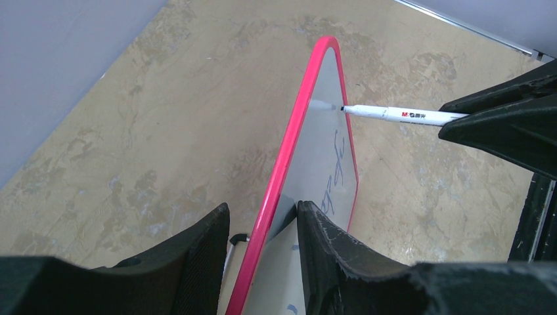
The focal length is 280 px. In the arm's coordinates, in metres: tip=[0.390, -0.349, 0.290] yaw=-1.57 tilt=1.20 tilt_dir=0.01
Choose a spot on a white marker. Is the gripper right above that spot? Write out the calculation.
White marker: pixel (391, 114)
Where the gripper would land: (267, 206)
Error right in the image ~ 0.079 m
Error up in the image ~ 0.064 m
Image right, in the arm's axes = (cos(yaw), sin(yaw)) = (cos(-1.57), sin(-1.57)) = (0.001, -1.000)
Image up, in the arm's axes = (-sin(yaw), cos(yaw)) = (1.000, 0.001)
Move = error right * image right + error up * image up = 0.079 * (0.001, -1.000) + 0.064 * (1.000, 0.001) = (0.064, -0.079) m
Target = tip + move = (0.390, -0.349) + (0.064, -0.079) = (0.454, -0.428) m
Length of the move = sqrt(0.064**2 + (-0.079)**2) = 0.102 m
Lined up (within 0.02 m)? 0.102 >= 0.02, so no
